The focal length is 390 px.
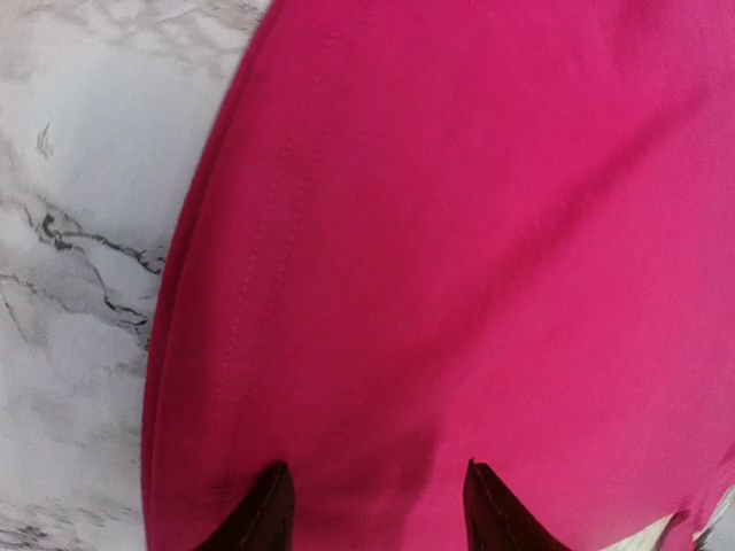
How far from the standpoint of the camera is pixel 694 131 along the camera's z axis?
5.22 inches

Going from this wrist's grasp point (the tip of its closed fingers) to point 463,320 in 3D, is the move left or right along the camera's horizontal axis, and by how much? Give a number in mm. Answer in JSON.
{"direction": "right", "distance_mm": 23}

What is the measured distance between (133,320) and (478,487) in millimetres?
90

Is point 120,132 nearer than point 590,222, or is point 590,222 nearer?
point 120,132

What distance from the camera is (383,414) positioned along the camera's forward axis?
10.0 cm

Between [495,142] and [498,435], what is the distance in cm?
9.2

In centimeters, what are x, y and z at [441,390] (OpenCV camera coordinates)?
(1.9, 3.0, 10.5)

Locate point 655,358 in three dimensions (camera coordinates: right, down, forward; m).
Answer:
(0.137, 0.037, 0.153)

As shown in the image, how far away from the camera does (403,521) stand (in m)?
0.113

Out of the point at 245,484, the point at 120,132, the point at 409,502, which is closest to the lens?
the point at 120,132

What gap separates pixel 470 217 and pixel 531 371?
0.057m

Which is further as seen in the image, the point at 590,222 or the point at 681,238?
the point at 681,238

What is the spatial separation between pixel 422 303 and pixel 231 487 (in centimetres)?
7.1

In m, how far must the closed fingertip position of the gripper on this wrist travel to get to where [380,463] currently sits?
0.010

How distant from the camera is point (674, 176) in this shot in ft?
0.432

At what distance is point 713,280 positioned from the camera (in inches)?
6.53

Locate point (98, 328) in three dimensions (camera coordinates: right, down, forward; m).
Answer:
(-0.062, 0.010, 0.072)

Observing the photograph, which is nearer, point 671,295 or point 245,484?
point 245,484

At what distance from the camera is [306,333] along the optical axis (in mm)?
88

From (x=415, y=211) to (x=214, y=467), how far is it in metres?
0.082

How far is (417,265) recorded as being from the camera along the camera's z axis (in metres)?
0.094

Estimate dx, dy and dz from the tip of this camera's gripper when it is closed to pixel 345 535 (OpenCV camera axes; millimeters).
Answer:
(-10, 28, 13)

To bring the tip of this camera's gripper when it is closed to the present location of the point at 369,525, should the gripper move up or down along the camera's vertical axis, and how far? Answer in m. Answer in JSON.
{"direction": "down", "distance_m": 0.025}

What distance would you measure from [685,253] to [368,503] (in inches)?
6.98

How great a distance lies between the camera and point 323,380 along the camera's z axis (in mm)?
92

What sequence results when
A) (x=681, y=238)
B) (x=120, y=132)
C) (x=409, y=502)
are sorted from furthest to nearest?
1. (x=681, y=238)
2. (x=409, y=502)
3. (x=120, y=132)

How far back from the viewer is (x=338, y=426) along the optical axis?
0.096 meters
